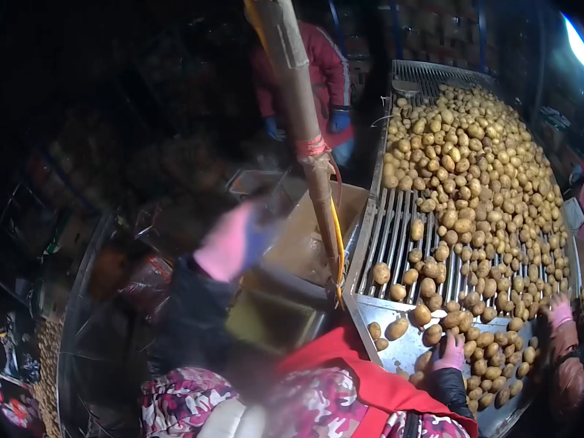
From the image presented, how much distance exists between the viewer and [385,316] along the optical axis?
574 mm

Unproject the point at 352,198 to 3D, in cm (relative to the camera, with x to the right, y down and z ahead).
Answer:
(24.6, -8.6, 89.7)

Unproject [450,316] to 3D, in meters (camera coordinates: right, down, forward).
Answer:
(0.463, 0.282, 0.491)

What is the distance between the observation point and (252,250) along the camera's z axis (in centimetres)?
29.2

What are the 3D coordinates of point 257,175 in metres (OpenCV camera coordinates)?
(-0.190, -0.239, 1.200)

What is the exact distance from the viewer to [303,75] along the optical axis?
0.178 metres

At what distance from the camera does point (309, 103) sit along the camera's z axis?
207mm

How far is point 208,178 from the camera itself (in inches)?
89.10

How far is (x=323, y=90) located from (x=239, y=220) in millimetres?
1080

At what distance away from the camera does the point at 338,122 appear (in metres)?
1.168

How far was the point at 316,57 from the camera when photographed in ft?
3.161

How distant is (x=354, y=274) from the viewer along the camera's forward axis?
0.620 m

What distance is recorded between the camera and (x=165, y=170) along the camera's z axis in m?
2.323
